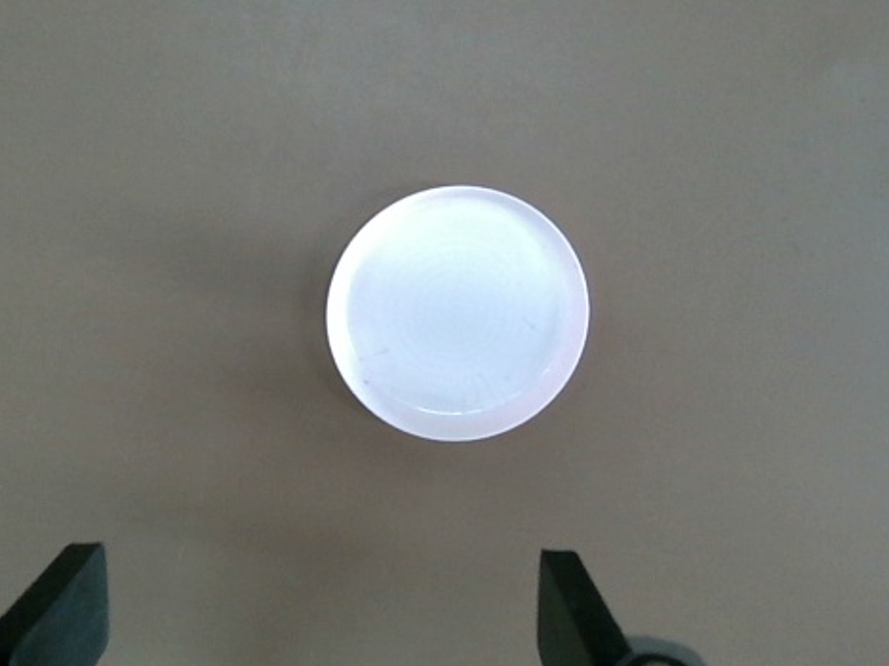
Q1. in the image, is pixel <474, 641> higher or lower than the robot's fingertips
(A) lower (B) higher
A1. (A)

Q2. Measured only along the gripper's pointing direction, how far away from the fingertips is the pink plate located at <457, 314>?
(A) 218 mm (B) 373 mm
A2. (B)

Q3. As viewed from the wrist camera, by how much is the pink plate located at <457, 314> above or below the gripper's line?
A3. up by 4 mm

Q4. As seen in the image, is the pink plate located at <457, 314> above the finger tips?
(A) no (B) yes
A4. (B)

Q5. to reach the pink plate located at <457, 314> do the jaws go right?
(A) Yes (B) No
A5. (A)

